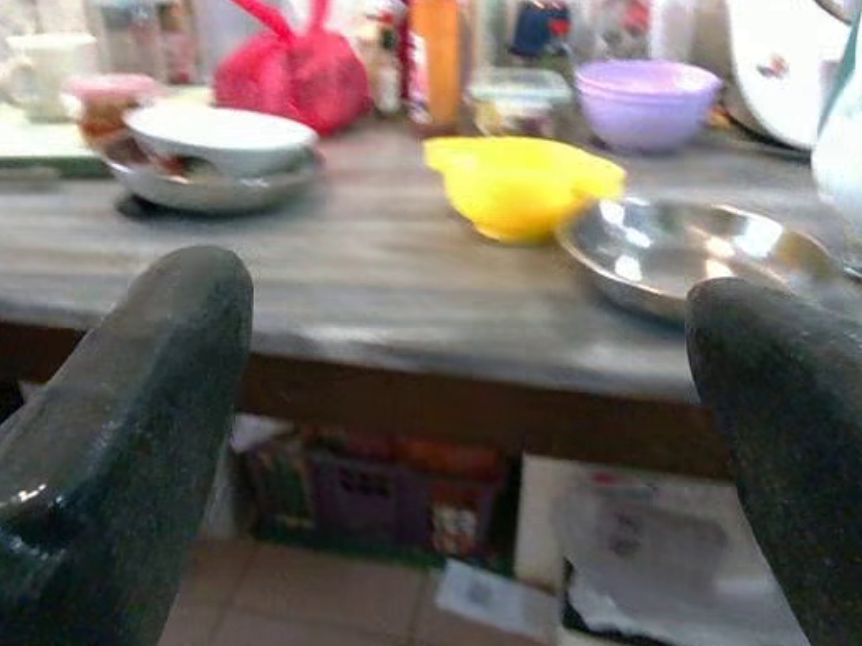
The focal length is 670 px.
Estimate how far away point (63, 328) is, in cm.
40.4
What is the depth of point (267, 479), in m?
1.077
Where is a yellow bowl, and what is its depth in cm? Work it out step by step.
Pixel: (516, 189)
Edges: (446, 189), (622, 189)
Size in the image = 622 - 446 = 176 px
True size ≈ 12.0 cm
Distance from the camera = focal length * true size / size in the image = 670 * 12.0 / 176 = 45.7 cm
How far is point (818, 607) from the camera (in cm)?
7.0
